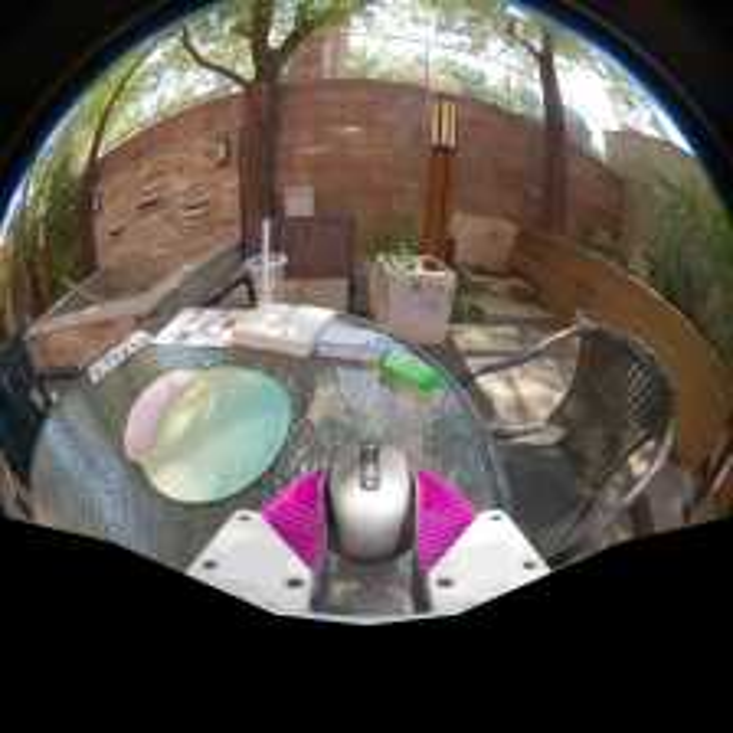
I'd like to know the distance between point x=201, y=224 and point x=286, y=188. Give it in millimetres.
1076mm
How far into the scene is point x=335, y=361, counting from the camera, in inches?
17.5in
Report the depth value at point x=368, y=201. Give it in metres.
2.904m
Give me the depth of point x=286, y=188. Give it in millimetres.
2707mm
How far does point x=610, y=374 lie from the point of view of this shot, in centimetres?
57.7cm
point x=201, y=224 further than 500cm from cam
no
